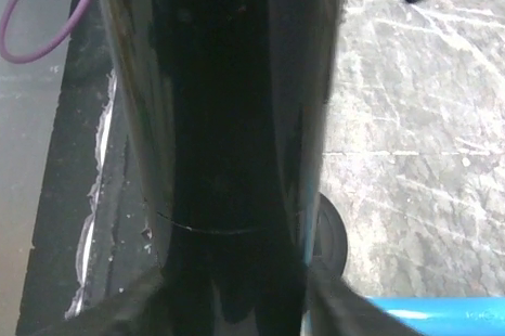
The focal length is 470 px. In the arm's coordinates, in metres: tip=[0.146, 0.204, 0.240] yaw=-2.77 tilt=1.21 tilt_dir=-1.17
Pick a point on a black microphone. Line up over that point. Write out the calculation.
Black microphone: at (232, 167)
Going straight down, the gripper lands at: (242, 267)
Offset right in the image ≈ 0.008 m (measured in the arm's xy plane; from this camera angle, the point appears left of the landing spot)
Offset up in the image ≈ 0.001 m
Image right, in the arm's axes = (cos(yaw), sin(yaw)) = (cos(-2.77), sin(-2.77)) = (-0.932, -0.363)
Image up, in the arm's axes = (-sin(yaw), cos(yaw)) = (0.363, -0.932)
Move = offset right · image right + offset up · image up = 0.008 · (-0.932, -0.363) + 0.001 · (0.363, -0.932) = (-0.007, -0.004) m
Target = tip + move = (0.146, 0.204) + (-0.007, -0.004) = (0.139, 0.200) m
Distance to move = √((-0.007)² + (-0.004)²) = 0.008 m
Lined up already (within 0.02 m)? 0.008 < 0.02, so yes
